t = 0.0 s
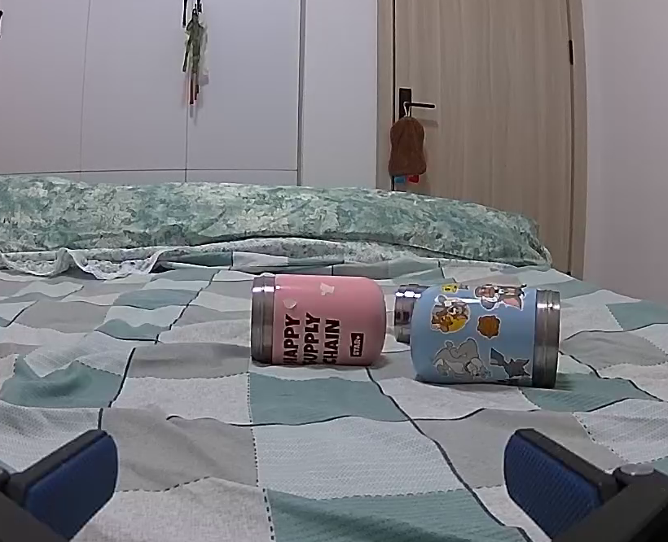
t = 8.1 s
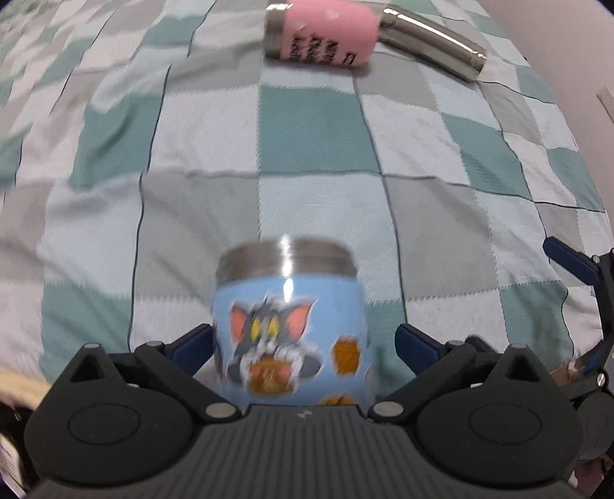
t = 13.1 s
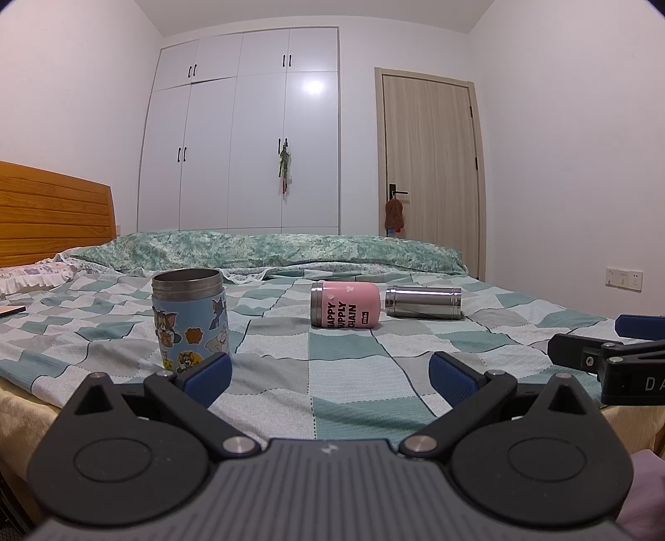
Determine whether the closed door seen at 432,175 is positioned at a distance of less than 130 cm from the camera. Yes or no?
no
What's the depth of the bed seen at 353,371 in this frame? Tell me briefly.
Close to 32.5 cm.
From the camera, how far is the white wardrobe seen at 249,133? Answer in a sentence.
Its depth is about 221.0 cm.
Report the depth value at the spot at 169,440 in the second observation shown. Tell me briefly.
About 4.5 cm.
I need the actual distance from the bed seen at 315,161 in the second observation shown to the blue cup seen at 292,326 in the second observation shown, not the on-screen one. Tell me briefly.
Somewhere around 15.5 cm.
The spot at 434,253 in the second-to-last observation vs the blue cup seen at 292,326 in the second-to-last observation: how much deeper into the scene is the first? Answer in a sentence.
The spot at 434,253 in the second-to-last observation is farther by 10.5 cm.
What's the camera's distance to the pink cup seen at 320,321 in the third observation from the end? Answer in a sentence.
I'd estimate 50.8 cm.
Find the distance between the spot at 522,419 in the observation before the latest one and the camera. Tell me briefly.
Roughly 4.4 cm from the viewpoint.
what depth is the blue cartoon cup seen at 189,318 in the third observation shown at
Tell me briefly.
27.2 cm, roughly.
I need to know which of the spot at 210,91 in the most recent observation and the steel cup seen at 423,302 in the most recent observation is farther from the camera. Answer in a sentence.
My answer is the spot at 210,91 in the most recent observation.
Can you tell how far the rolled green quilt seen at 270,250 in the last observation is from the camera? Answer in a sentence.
It's about 117.9 cm away.
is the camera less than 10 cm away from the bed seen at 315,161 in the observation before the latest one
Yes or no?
no
